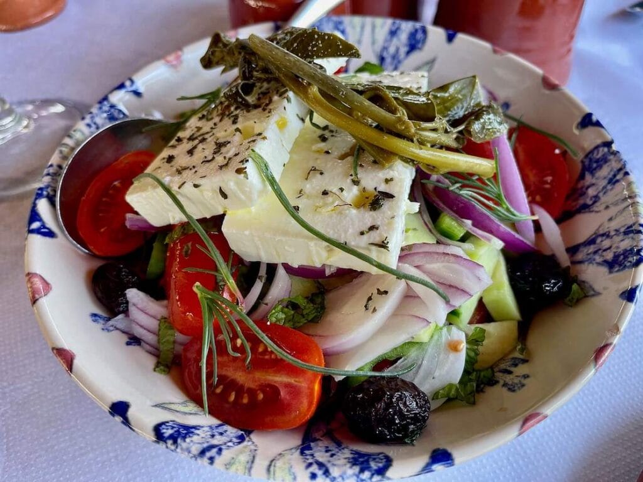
further back: the cherry tomato half seen at 259,383 or the sliced red onion ring seen at 513,186: sliced red onion ring
the black olive seen at 386,410 range from camera (centimeters): 23.7
point-to-point distance point 530,387–the cucumber slice seen at 490,265 (centimeters): 5.2
the cherry tomato half seen at 259,383 to the feta cheese block seen at 326,206 dist (centimeters): 6.2
